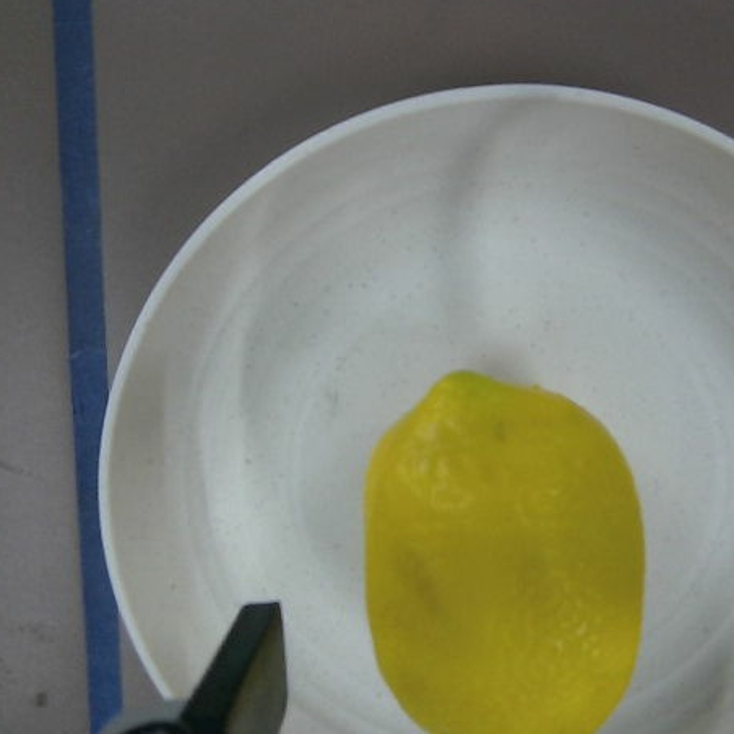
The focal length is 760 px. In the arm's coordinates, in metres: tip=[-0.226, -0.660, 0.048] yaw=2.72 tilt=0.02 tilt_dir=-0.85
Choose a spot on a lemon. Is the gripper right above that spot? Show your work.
Lemon: pixel (505, 539)
Going straight down, the gripper lands at: (508, 616)
Gap right in the picture ~ 0.000 m
Gap up in the picture ~ 0.023 m
Picture right, in the arm's axes = (cos(yaw), sin(yaw)) = (cos(2.72), sin(2.72)) = (-0.912, 0.409)
Picture up, in the arm's axes = (-sin(yaw), cos(yaw)) = (-0.409, -0.912)
Move = gap right * picture right + gap up * picture up = 0.000 * (-0.912, 0.409) + 0.023 * (-0.409, -0.912) = (-0.009, -0.021) m
New position = tip + move = (-0.226, -0.660) + (-0.009, -0.021) = (-0.235, -0.681) m
Length of the move = sqrt((-0.009)**2 + (-0.021)**2) = 0.023 m
Lined up (within 0.02 m)? 0.023 >= 0.02, so no
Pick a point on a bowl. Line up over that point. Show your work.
Bowl: pixel (585, 246)
Going straight down, the gripper lands at: (508, 616)
Gap right in the picture ~ 0.023 m
Gap up in the picture ~ 0.078 m
Picture right, in the arm's axes = (cos(yaw), sin(yaw)) = (cos(2.72), sin(2.72)) = (-0.912, 0.409)
Picture up, in the arm's axes = (-sin(yaw), cos(yaw)) = (-0.409, -0.912)
Move = gap right * picture right + gap up * picture up = 0.023 * (-0.912, 0.409) + 0.078 * (-0.409, -0.912) = (-0.053, -0.062) m
New position = tip + move = (-0.226, -0.660) + (-0.053, -0.062) = (-0.279, -0.722) m
Length of the move = sqrt((-0.053)**2 + (-0.062)**2) = 0.082 m
Lined up to begin with (within 0.02 m)? 0.082 >= 0.02, so no
